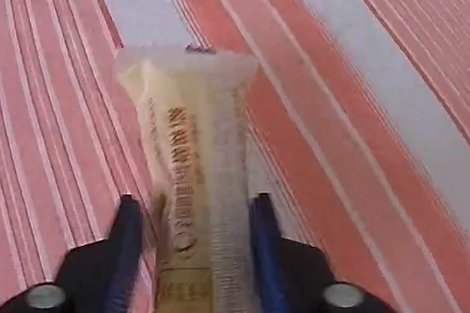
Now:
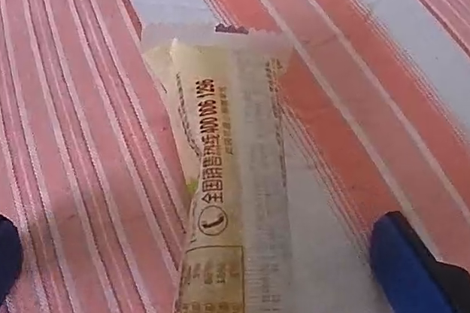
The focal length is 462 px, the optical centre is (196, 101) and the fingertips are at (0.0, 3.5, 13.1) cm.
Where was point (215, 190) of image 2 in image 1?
[186, 217]
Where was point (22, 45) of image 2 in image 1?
[6, 53]
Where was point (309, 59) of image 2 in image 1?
[277, 83]
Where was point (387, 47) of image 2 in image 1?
[352, 75]
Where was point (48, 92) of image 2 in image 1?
[31, 104]
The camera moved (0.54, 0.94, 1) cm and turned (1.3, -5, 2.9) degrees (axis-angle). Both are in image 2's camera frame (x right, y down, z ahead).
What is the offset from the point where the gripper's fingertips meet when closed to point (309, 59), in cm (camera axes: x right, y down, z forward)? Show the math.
Same point in image 1: (277, 83)
Lens distortion: small
With the camera's turn undone = (277, 83) rotated by (-1.3, 5, -2.9) degrees = (318, 88)
Parallax in y = 88 - 59 = 29 px
Pixels from centre = 88 - 101 = -13 px
Depth = (focal length * move down - pixels from centre * move ahead) / parallax = (462 * 0.94 - (-13) * 1) / 29 = (434.28 - (-13)) / 29 = 447.28 / 29 = 15.4 cm
Right of the camera = (x - centre x) * depth / focal length = (309 - 196) * 15.4 / 462 = 3.8 cm
Down from the camera = (y - centre y) * depth / focal length = (59 - 101) * 15.4 / 462 = -1.4 cm
From the fingertips = (right, down, depth) - fingertips = (3.8, -1.4, 15.4) - (0.0, 3.5, 13.1) = (3.8, -4.9, 2.3) cm
Between the fingers? no
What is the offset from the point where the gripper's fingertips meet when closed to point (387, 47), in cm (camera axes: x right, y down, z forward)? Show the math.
Same point in image 1: (352, 75)
Lens distortion: large, but it has little effect on this depth
With the camera's turn undone = (352, 75) rotated by (-1.3, 5, -2.9) degrees = (397, 76)
Parallax in y = 76 - 47 = 29 px
Pixels from centre = 76 - 101 = -25 px
Depth = (focal length * move down - pixels from centre * move ahead) / parallax = (462 * 0.94 - (-25) * 1) / 29 = (434.28 - (-25)) / 29 = 459.28 / 29 = 15.8 cm
Right of the camera ~ 7.0 cm
Down from the camera ~ -2.0 cm
From the fingertips = (right, down, depth) - fingertips = (7.0, -2.0, 15.8) - (0.0, 3.5, 13.1) = (7.0, -5.5, 2.7) cm
Between the fingers? no
